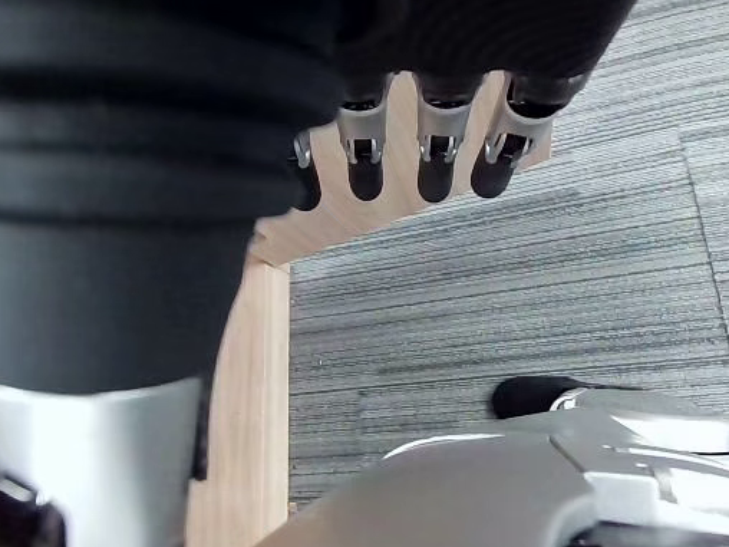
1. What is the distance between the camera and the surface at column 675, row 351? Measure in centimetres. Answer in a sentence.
The camera sees the surface at column 675, row 351 at a depth of 52.2 centimetres.
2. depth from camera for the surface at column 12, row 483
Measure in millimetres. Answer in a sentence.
The camera sees the surface at column 12, row 483 at a depth of 62 millimetres.
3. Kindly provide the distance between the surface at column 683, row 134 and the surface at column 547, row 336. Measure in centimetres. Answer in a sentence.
The distance separating the surface at column 683, row 134 and the surface at column 547, row 336 is roughly 34.5 centimetres.
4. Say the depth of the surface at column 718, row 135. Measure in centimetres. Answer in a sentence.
The surface at column 718, row 135 lies at roughly 58.2 centimetres from the camera.
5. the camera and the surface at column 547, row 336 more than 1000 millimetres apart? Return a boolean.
false
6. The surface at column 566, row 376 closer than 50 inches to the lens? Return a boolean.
true
